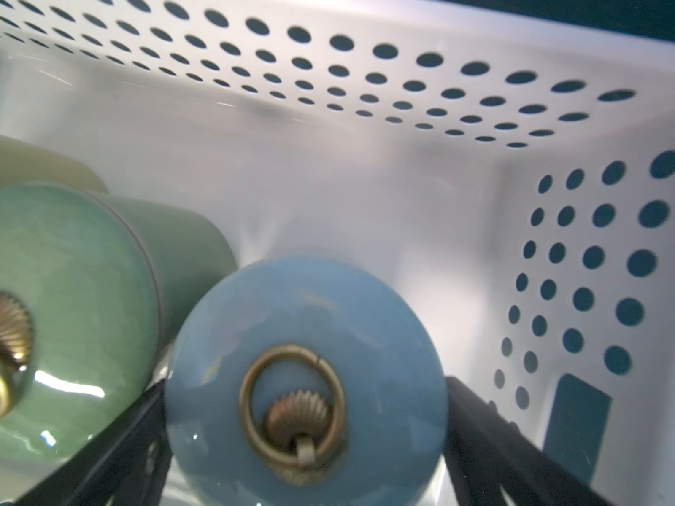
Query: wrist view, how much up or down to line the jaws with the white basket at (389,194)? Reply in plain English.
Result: A correction of 0.039 m up.
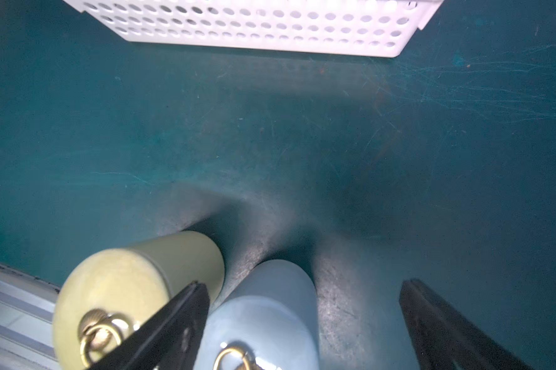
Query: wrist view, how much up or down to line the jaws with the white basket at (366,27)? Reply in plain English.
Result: A correction of 0.117 m up.
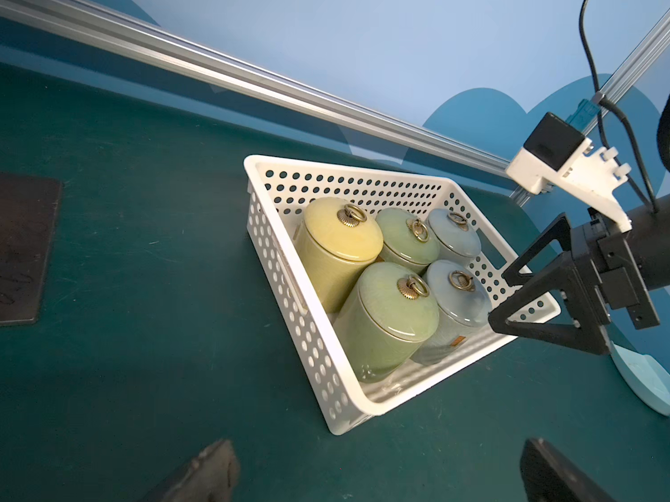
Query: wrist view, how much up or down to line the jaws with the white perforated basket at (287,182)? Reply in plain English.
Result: A correction of 0.024 m up.
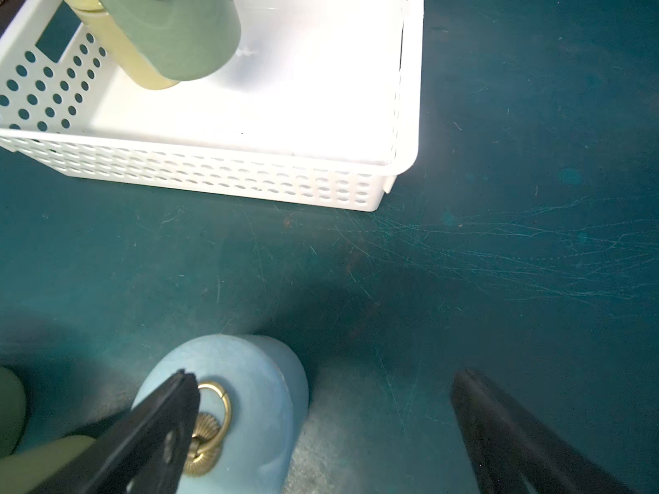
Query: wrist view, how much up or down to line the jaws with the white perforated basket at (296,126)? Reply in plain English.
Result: A correction of 0.055 m up.
